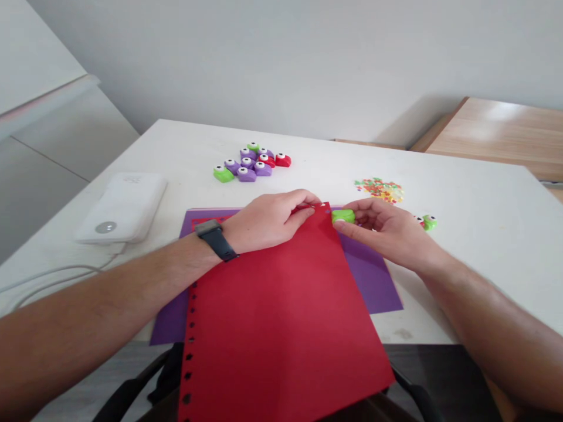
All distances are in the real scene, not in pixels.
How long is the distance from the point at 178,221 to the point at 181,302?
0.145 m

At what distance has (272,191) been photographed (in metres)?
0.345

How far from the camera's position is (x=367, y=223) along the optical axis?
0.894ft

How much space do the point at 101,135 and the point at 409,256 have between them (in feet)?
2.831

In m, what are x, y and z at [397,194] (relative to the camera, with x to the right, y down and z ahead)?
(0.242, -0.045, 0.350)

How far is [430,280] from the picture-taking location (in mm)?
189

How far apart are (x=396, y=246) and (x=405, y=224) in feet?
0.115

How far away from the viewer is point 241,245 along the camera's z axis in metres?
0.207

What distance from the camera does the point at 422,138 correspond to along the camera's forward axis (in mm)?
796

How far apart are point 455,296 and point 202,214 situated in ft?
1.185

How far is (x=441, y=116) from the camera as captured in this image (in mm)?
686

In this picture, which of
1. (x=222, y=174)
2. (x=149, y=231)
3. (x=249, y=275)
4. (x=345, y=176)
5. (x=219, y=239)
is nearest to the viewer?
(x=219, y=239)

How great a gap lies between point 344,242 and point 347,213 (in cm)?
8.1

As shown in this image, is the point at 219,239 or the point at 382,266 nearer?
the point at 219,239

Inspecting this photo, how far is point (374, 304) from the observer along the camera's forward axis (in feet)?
0.768

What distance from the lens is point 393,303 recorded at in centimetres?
23.5

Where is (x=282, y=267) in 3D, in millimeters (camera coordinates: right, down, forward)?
(3, 103, 257)

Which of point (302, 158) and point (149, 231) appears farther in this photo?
point (302, 158)

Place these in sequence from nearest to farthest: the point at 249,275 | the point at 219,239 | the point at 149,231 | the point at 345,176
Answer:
the point at 219,239 < the point at 249,275 < the point at 149,231 < the point at 345,176

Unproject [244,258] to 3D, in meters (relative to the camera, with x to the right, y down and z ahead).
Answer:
(-0.050, 0.085, 0.263)

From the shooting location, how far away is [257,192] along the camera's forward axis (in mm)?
342

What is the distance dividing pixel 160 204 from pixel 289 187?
0.706 feet
